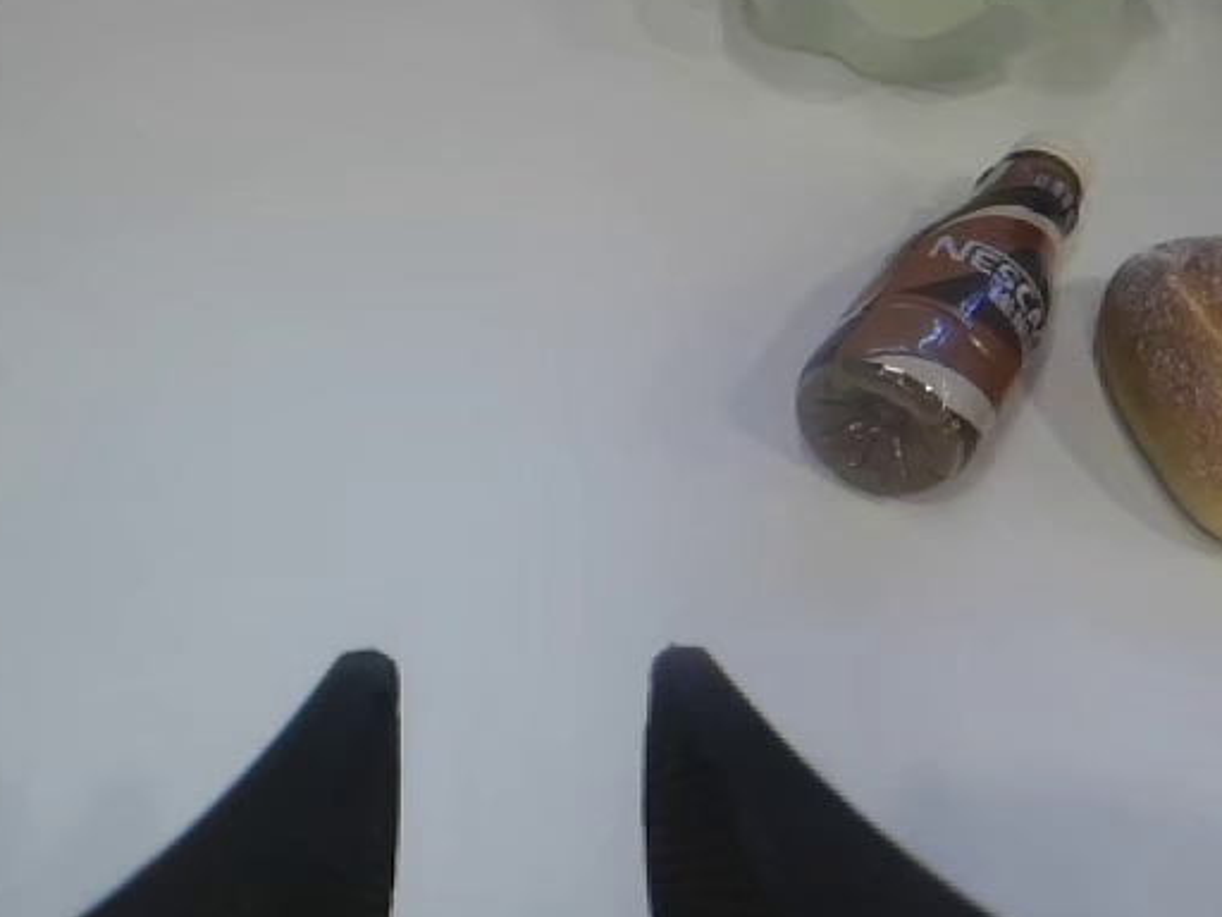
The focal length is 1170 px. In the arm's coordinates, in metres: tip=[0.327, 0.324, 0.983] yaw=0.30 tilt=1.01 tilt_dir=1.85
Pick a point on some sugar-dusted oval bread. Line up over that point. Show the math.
Sugar-dusted oval bread: at (1196, 380)
Where the gripper would land: below the picture
Error right in the picture ≈ 0.215 m
Error up in the picture ≈ 0.183 m
Picture right, in the arm's axes = (cos(yaw), sin(yaw)) = (cos(0.30), sin(0.30)) = (0.955, 0.296)
Picture up, in the arm's axes = (-sin(yaw), cos(yaw)) = (-0.296, 0.955)
Move = error right · picture right + error up · picture up = 0.215 · (0.955, 0.296) + 0.183 · (-0.296, 0.955) = (0.151, 0.238) m
Goal = tip + move = (0.327, 0.324) + (0.151, 0.238) = (0.478, 0.562) m
Distance to move = √(0.151² + 0.238²) = 0.282 m
Lined up already (within 0.02 m)? 0.282 ≥ 0.02, so no
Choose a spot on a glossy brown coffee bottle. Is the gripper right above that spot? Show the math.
Glossy brown coffee bottle: at (941, 321)
Where the gripper would land: below the picture
Error right in the picture ≈ 0.137 m
Error up in the picture ≈ 0.199 m
Picture right, in the arm's axes = (cos(yaw), sin(yaw)) = (cos(0.30), sin(0.30)) = (0.955, 0.296)
Picture up, in the arm's axes = (-sin(yaw), cos(yaw)) = (-0.296, 0.955)
Move = error right · picture right + error up · picture up = 0.137 · (0.955, 0.296) + 0.199 · (-0.296, 0.955) = (0.072, 0.231) m
Goal = tip + move = (0.327, 0.324) + (0.072, 0.231) = (0.399, 0.555) m
Distance to move = √(0.072² + 0.231²) = 0.242 m
Lined up (within 0.02 m)? 0.242 ≥ 0.02, so no
